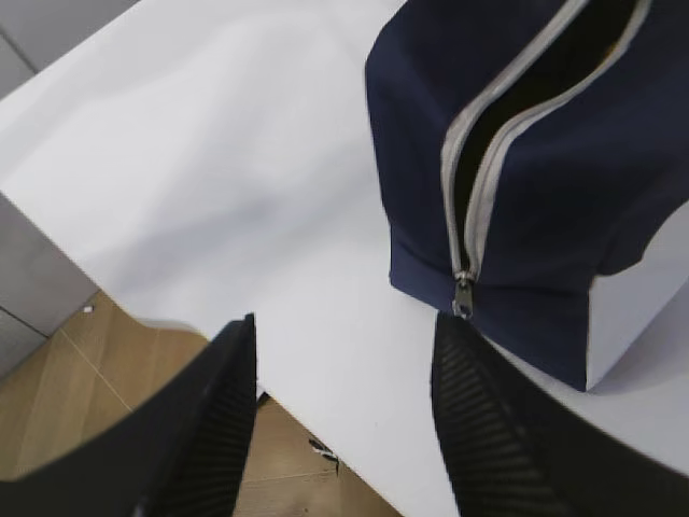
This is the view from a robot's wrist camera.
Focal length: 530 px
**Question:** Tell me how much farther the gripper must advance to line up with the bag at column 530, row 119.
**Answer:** About 3 inches along the axis.

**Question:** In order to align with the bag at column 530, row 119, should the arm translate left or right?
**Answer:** Right.

